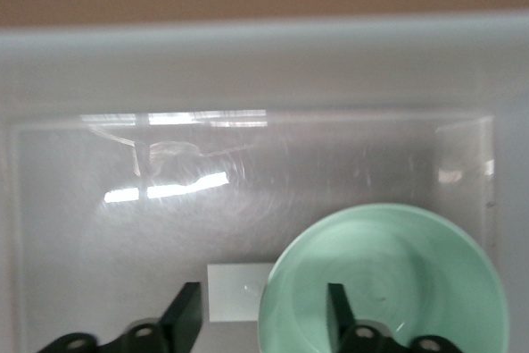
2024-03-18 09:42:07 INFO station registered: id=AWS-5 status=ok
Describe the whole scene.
A mint-green bowl sits in a pale, shiny plastic bin, with a small white rectangular patch partly hidden beside it. Two black gripper fingers reach in from the bottom edge, and bright light reflects off the bin's surface. A strip of brown surface shows along the top.
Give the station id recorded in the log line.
AWS-5
Would moving the gripper 3.9 inches in its pointing direction leave it still before the mint-green bowl near (x=398, y=296)? Reply YES or NO.
NO
Q: lateral offset of the mint-green bowl near (x=398, y=296) from the end effector's fingertips. Measure in inches. Just the number. Count right as positive.
3.1
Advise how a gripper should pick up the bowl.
Pinch the rim gently, one finger inside.
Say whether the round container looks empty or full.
It looks empty.
